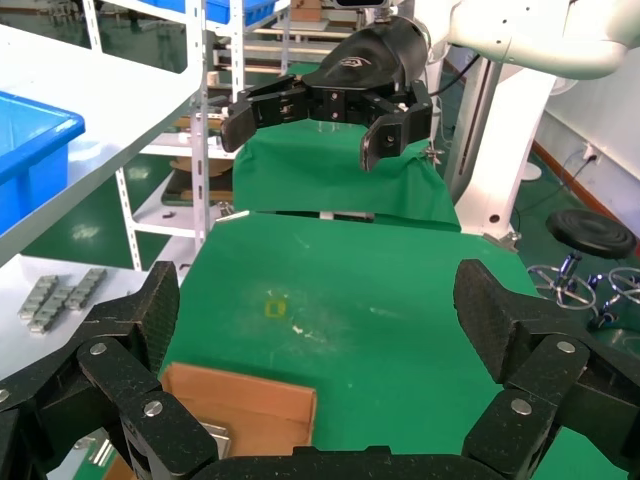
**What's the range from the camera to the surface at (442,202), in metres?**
~1.383m

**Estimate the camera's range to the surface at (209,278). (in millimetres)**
~719mm

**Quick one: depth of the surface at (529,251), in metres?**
~2.604m

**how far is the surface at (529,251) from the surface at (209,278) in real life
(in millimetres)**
~2340mm

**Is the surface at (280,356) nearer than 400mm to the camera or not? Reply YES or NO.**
NO

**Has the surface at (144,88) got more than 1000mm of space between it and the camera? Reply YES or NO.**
NO

